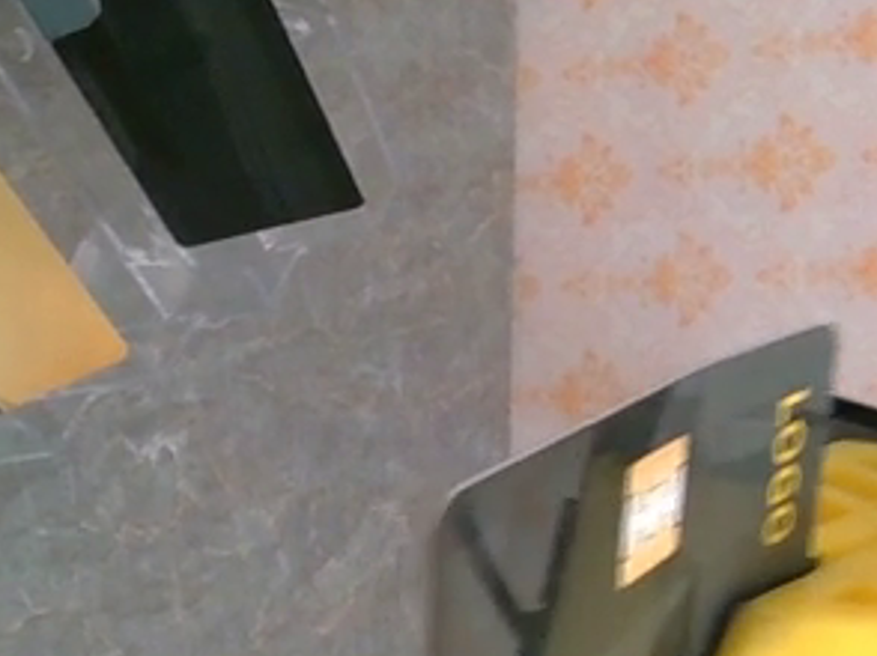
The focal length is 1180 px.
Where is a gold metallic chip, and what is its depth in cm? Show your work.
Position in the image: (654, 511)
Edge pixels: (646, 573), (658, 448)
Size in the image = √((658 - 646)² + (573 - 448)²) = 126 px
True size ≈ 1.0 cm
Depth = focal length · true size / size in the image = 1180 · 1.0 / 126 = 9.4 cm
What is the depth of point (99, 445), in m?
0.35
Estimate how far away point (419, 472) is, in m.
0.58
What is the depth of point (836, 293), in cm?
69.6
